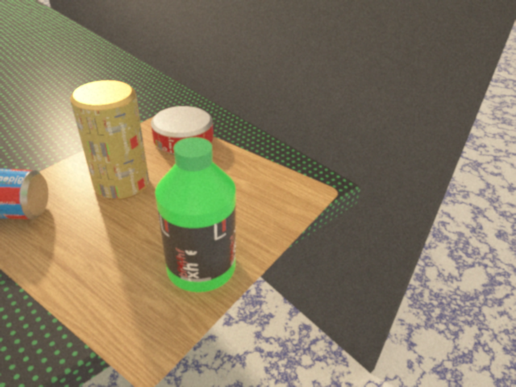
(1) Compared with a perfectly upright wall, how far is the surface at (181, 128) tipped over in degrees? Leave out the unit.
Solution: 89
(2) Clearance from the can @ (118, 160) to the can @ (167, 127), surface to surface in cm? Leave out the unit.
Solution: 5
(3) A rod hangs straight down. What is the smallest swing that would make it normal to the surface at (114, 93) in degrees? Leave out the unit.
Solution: 0
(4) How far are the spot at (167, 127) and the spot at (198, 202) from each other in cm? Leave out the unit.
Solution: 26
